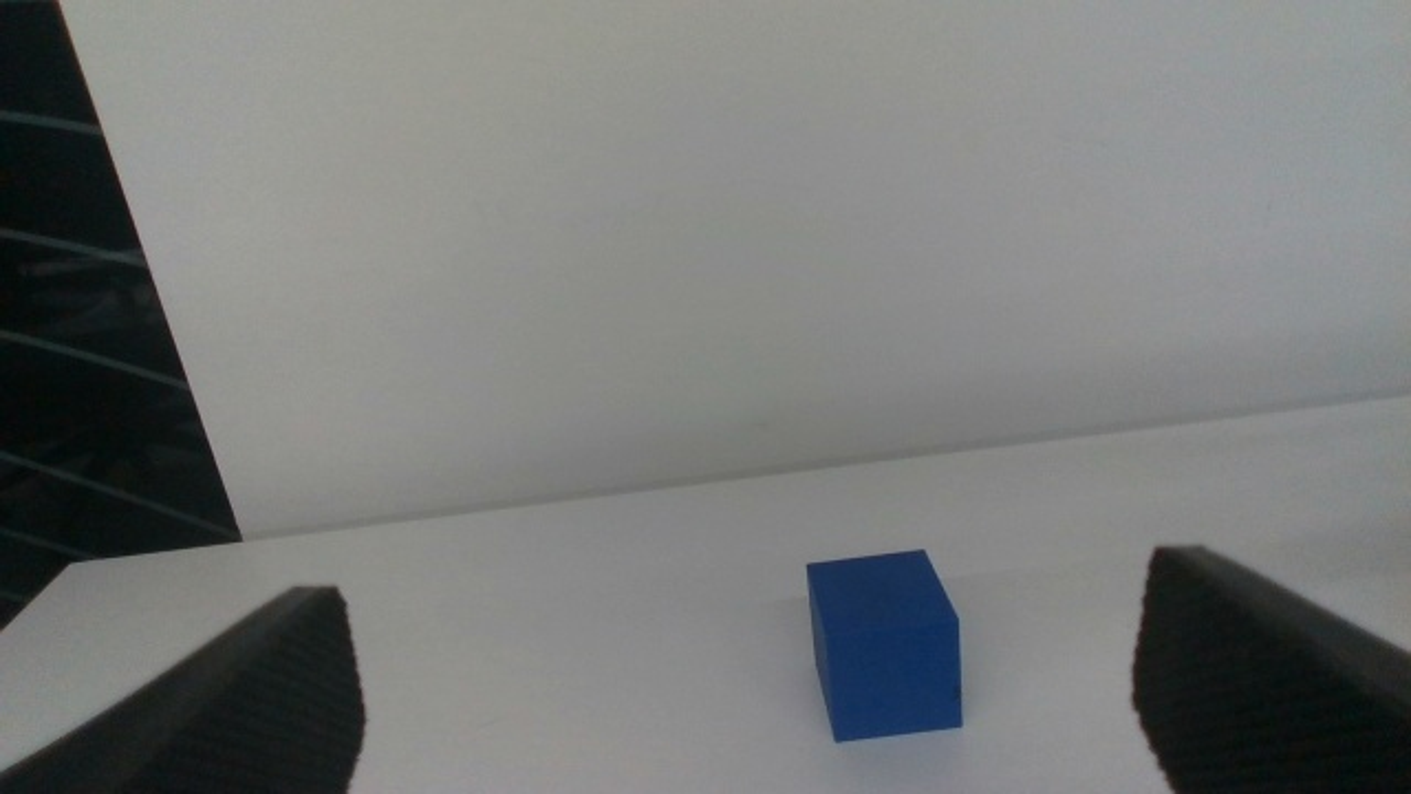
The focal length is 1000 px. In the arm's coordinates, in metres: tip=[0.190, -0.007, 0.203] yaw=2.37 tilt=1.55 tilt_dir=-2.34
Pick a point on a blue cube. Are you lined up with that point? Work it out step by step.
Blue cube: at (885, 647)
Spot straight below the gripper: below the image
Offset right in the image ≈ 0.048 m
Offset up in the image ≈ 0.206 m
Image right, in the arm's axes = (cos(yaw), sin(yaw)) = (cos(2.37), sin(2.37)) = (-0.717, 0.697)
Image up, in the arm's axes = (-sin(yaw), cos(yaw)) = (-0.697, -0.717)
Move = offset right × image right + offset up × image up = 0.048 × (-0.717, 0.697) + 0.206 × (-0.697, -0.717) = (-0.178, -0.114) m
New position = tip + move = (0.190, -0.007) + (-0.178, -0.114) = (0.012, -0.121) m
Distance to move = √((-0.178)² + (-0.114)²) = 0.211 m
Lined up (within 0.02 m)? 0.211 ≥ 0.02, so no
